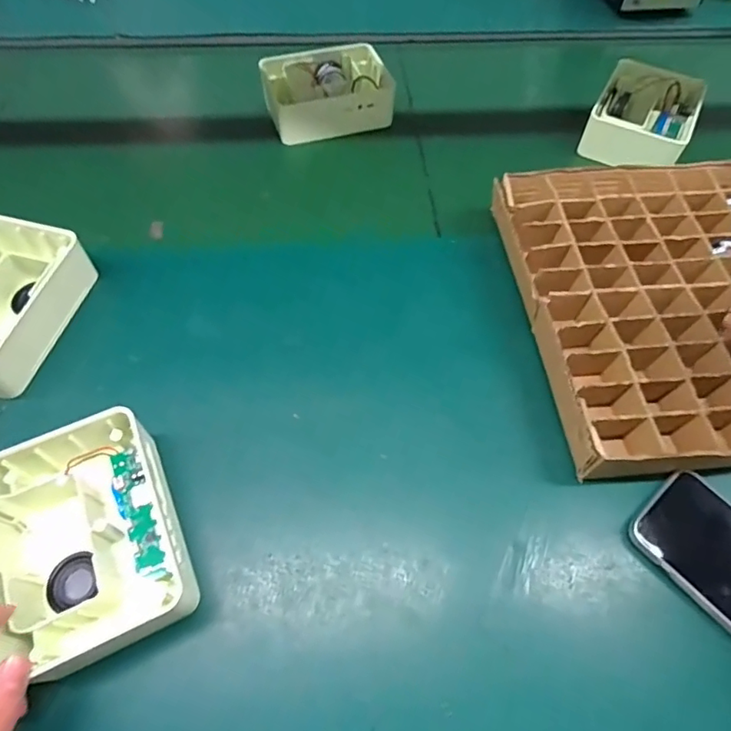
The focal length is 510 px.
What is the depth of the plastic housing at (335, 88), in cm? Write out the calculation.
Edge pixels: (266, 105), (395, 81)
Actual span ~ 15.7 cm
Span in the image = sqrt((395 - 266)**2 + (105 - 81)**2) = 131 px
Distance = focal length * actual span / span in the image = 510 * 15.7 / 131 = 61.1 cm
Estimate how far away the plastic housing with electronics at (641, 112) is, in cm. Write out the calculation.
Edge pixels: (642, 62), (609, 166)
Actual span ~ 12.7 cm
Span in the image = sqrt((642 - 609)**2 + (166 - 62)**2) = 109 px
Distance = focal length * actual span / span in the image = 510 * 12.7 / 109 = 59.4 cm
